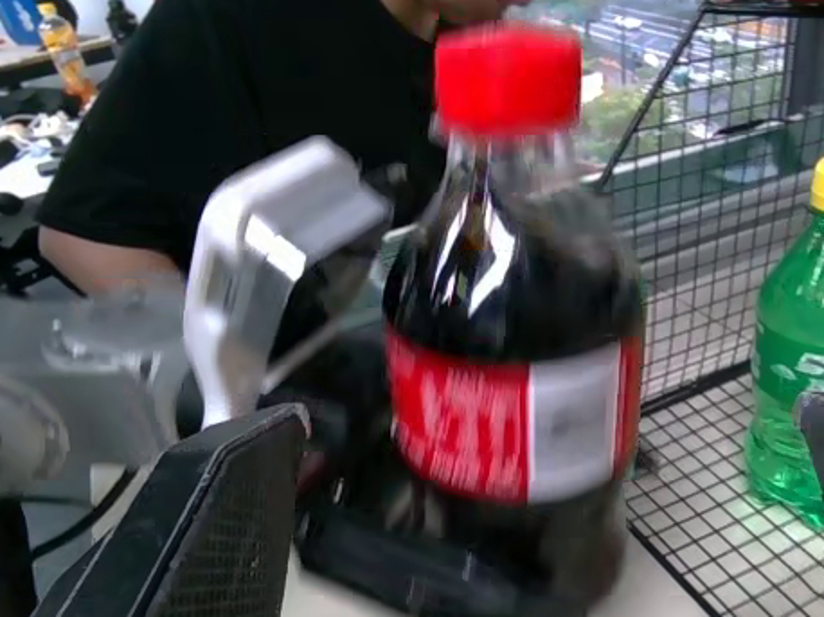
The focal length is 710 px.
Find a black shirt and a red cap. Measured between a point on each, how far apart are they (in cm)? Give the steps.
Black shirt: at (254, 60), depth ≈ 61.2 cm
Red cap: at (506, 78), depth ≈ 12.8 cm
Difference in the image plane ≈ 31.1 cm
Depth difference = 61.2 - 12.8 = 48.4 cm
Straight-line distance = √(difference in the image plane² + depth difference²) = √(31.1² + 48.4²) = 57.5 cm
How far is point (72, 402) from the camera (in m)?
0.214
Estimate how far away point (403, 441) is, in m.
0.162
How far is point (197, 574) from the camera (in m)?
0.065
